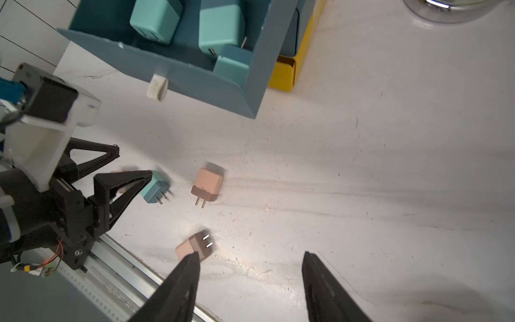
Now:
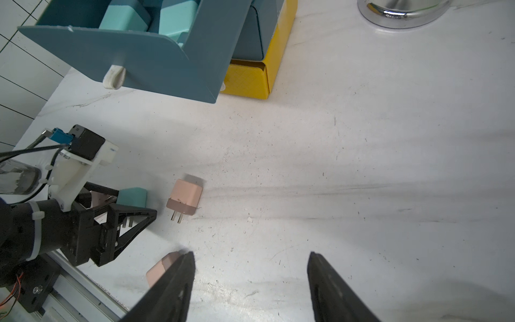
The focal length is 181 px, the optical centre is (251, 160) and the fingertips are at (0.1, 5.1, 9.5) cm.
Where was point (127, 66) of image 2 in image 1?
[170, 77]
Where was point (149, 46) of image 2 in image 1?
[205, 77]
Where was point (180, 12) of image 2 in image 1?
[223, 18]
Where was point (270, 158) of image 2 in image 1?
[289, 154]
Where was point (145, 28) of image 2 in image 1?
[177, 20]
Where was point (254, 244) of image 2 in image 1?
[270, 231]
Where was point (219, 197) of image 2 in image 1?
[239, 187]
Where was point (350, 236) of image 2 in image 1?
[357, 232]
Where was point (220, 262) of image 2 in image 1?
[239, 244]
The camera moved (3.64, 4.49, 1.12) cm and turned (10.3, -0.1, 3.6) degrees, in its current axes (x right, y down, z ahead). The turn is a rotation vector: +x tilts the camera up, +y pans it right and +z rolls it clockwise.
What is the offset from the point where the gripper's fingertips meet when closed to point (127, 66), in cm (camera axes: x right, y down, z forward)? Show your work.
In image 1: (170, 77)
Lens distortion: small
Corrected for the turn = (170, 77) rotated by (-10.3, 0.1, -3.6) degrees = (171, 119)
Parallax in y = 119 - 66 = 53 px
Pixels from centre = 119 - 160 = -41 px
Depth = (focal length * move down - pixels from centre * move ahead) / parallax = (181 * 4.49 - (-41) * 1.12) / 53 = (812.69 - (-45.92)) / 53 = 858.61 / 53 = 16.2 cm
Right of the camera ~ -11.1 cm
Down from the camera ~ -8.0 cm
Offset = (right, down, depth) - fingertips = (-11.1, -8.0, 16.2) - (0.1, 5.1, 9.5) = (-11.2, -13.1, 6.7) cm
Would the fingertips close on that exact spot? no
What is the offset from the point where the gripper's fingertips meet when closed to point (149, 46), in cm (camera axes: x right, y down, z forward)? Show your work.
In image 1: (205, 77)
Lens distortion: small
Corrected for the turn = (205, 77) rotated by (-10.3, 0.1, -3.6) degrees = (204, 117)
Parallax in y = 117 - 46 = 71 px
Pixels from centre = 117 - 160 = -43 px
Depth = (focal length * move down - pixels from centre * move ahead) / parallax = (181 * 4.49 - (-43) * 1.12) / 71 = (812.69 - (-48.16)) / 71 = 860.85 / 71 = 12.1 cm
Right of the camera ~ -6.8 cm
Down from the camera ~ -7.2 cm
Offset = (right, down, depth) - fingertips = (-6.8, -7.2, 12.1) - (0.1, 5.1, 9.5) = (-6.9, -12.3, 2.6) cm
Would the fingertips close on that exact spot? no
